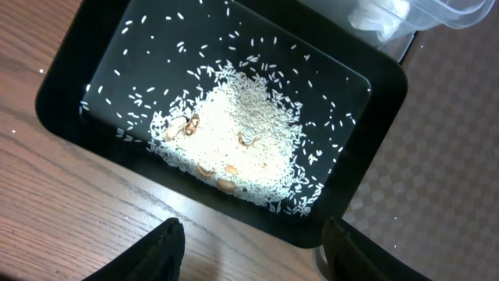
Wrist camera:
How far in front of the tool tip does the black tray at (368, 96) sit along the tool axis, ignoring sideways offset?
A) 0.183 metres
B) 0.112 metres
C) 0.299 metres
A
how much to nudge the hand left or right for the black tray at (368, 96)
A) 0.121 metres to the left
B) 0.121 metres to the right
B
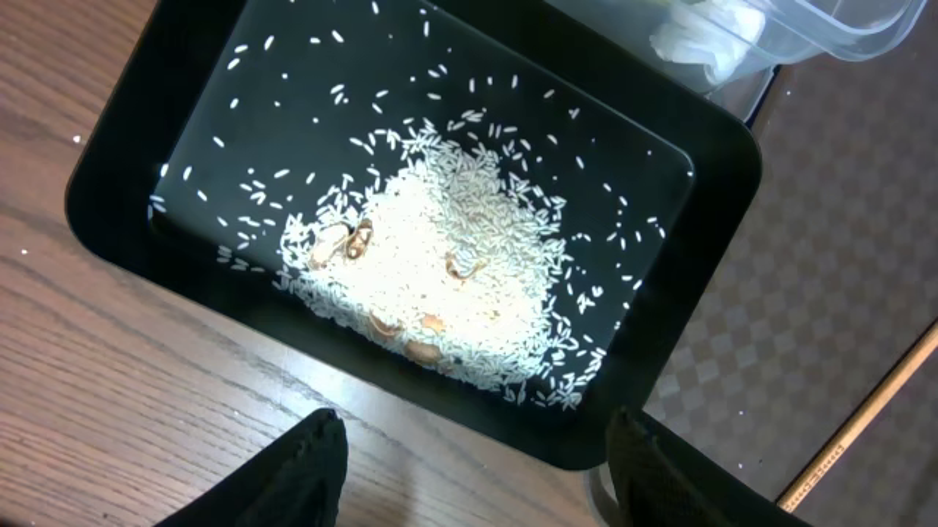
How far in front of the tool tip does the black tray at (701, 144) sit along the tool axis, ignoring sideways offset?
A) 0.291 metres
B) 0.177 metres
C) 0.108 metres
B
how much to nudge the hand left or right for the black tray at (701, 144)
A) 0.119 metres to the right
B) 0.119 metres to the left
A
